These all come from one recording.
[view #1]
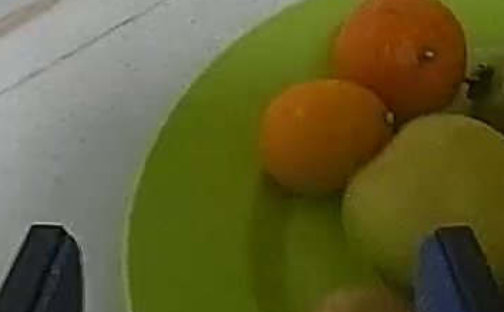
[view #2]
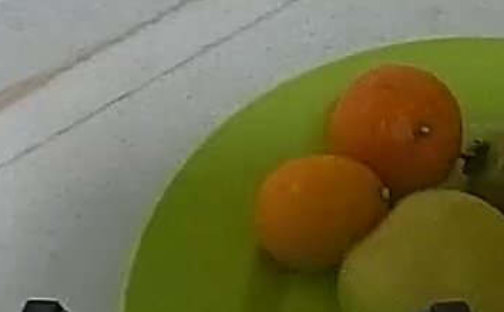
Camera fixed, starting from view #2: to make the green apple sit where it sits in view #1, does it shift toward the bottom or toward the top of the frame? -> toward the top
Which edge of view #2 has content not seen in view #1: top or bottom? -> top
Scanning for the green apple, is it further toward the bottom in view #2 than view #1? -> yes
